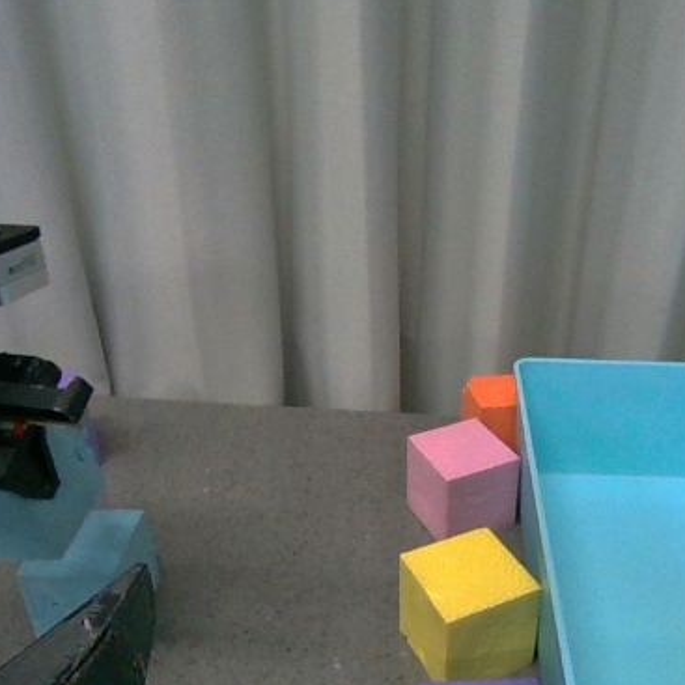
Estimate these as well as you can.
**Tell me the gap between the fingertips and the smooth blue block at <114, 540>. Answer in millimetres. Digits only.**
375

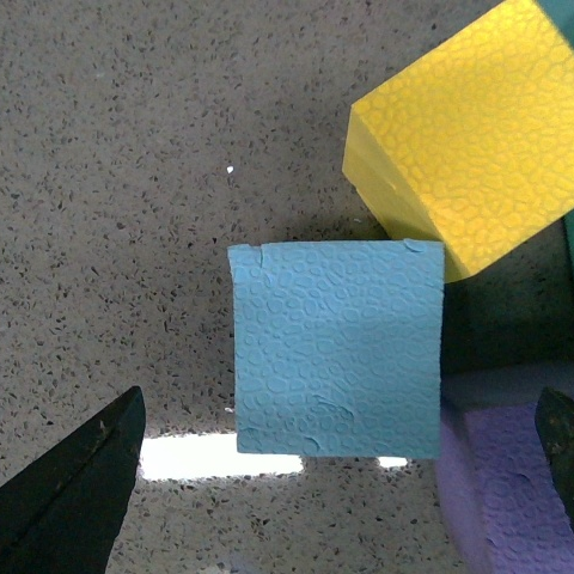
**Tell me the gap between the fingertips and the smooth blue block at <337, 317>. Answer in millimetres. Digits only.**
32

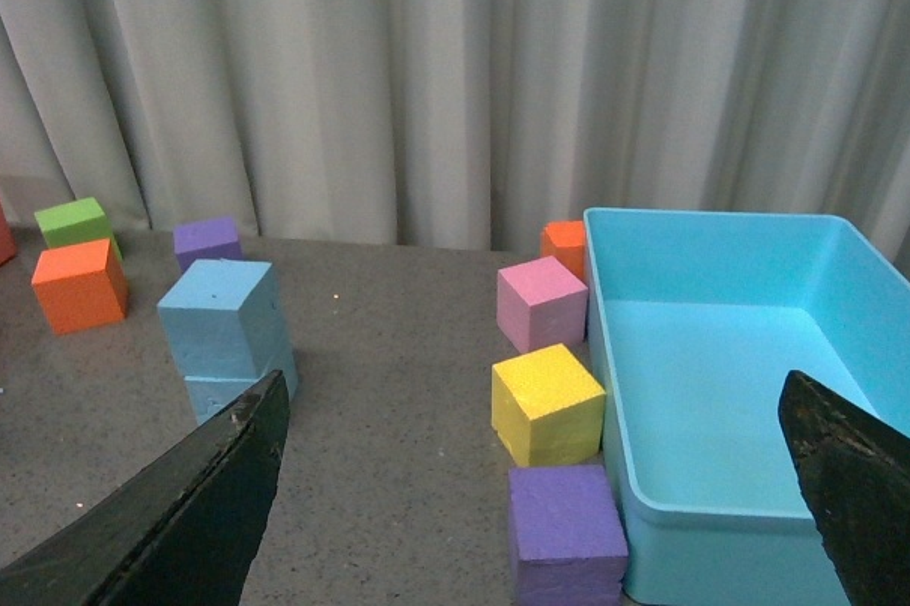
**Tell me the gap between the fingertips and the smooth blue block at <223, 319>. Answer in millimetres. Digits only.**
338

